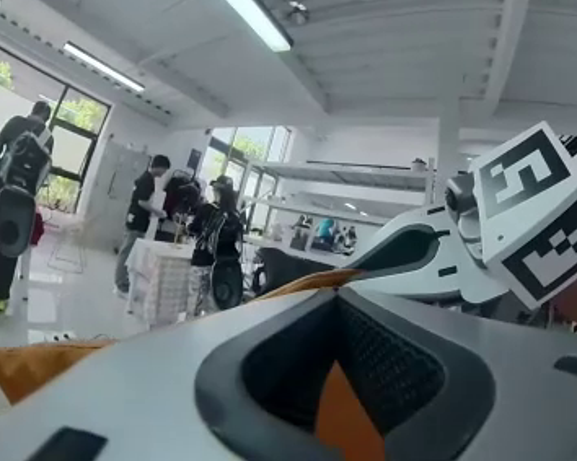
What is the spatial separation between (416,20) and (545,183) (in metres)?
2.02

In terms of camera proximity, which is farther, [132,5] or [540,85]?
[132,5]

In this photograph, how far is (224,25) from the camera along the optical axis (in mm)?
1788

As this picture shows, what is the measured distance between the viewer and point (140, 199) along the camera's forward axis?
2.62m

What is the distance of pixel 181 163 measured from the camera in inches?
208.91

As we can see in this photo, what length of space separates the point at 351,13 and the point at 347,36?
0.856ft

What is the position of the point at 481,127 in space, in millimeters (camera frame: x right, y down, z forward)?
(2014, -990, 1924)

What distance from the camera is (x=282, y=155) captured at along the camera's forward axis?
21.189ft

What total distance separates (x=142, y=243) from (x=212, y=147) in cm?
386.3

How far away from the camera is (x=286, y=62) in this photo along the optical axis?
1971mm

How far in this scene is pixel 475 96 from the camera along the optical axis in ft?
6.01

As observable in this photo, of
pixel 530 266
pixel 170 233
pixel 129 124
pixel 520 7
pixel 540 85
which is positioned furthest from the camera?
pixel 170 233

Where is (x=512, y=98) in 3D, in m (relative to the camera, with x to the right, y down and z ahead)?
(2.307, -1.253, 1.642)

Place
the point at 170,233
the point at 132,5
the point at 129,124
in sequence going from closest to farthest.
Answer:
1. the point at 132,5
2. the point at 129,124
3. the point at 170,233

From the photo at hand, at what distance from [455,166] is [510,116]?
88.5 centimetres

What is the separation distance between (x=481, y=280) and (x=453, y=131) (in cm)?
263.0

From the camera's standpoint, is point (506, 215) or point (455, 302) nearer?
point (506, 215)

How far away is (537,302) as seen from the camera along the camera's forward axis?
4.30 inches

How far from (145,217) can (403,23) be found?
3.19m

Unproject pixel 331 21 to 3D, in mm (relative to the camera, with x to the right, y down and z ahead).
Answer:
(290, -1623, 1462)

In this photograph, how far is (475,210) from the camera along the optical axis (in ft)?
0.47

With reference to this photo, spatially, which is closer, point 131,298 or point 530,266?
point 530,266

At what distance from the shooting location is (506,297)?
0.13m
